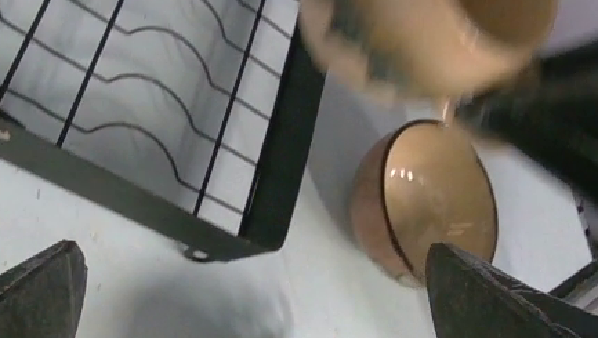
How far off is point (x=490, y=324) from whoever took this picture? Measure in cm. 10.9 centimetres
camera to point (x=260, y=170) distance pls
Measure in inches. 15.4 inches
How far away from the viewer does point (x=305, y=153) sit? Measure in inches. 14.5 inches
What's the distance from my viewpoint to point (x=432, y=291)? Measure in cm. 14.5 centimetres
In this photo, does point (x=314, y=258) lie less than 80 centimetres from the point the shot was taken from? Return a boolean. true
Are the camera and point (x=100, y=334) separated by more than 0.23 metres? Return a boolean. true
